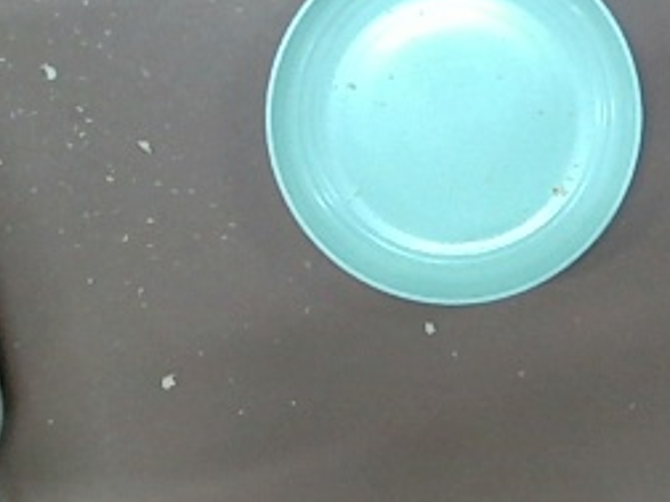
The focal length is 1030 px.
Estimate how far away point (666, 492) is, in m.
0.587
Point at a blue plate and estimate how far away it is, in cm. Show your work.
Pixel: (455, 96)
Endpoints: (267, 118), (639, 118)
Size in the image = 639 - 267 = 372 px
Real size ~ 19.7 cm
Depth = focal length * real size / size in the image = 1030 * 19.7 / 372 = 54.5 cm
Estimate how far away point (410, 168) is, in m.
0.559
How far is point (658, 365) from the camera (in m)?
0.579
